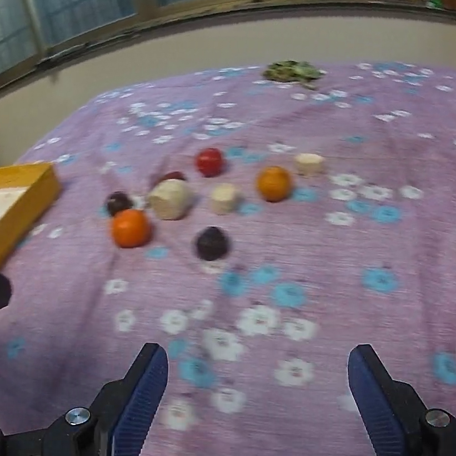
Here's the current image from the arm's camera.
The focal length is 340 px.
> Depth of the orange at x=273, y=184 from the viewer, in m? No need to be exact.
0.29 meters
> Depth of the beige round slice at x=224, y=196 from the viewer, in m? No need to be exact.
0.29 meters
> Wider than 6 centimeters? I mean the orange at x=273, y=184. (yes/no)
No
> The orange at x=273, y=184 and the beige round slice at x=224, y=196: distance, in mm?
44 millimeters
